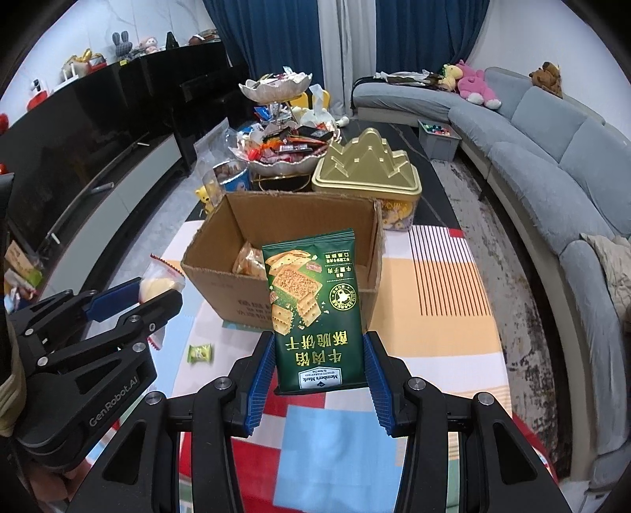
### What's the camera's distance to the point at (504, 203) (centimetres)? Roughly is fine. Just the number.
91

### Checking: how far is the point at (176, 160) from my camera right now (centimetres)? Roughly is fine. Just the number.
142

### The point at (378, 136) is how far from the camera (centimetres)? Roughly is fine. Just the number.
37

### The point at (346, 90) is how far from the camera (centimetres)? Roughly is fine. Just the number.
198

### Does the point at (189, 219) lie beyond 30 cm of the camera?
yes

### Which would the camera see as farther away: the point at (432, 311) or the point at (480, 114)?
point at (480, 114)

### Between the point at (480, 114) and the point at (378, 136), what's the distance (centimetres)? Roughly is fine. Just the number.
155

